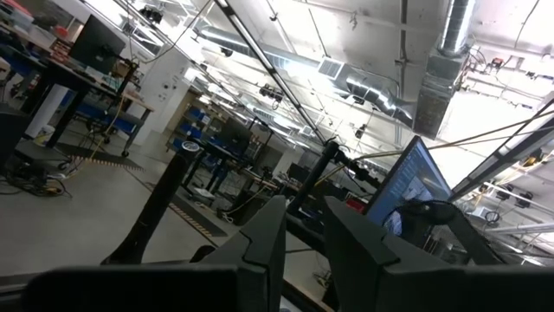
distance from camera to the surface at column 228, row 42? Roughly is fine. 4.4 m
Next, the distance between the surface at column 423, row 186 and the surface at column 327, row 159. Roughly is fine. 0.4 m
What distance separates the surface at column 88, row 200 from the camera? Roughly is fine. 2.6 m
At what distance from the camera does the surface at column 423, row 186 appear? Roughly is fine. 1.2 m
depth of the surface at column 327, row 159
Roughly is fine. 1.3 m
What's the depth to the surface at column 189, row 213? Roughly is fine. 3.8 m
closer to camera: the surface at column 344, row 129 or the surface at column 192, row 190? the surface at column 192, row 190
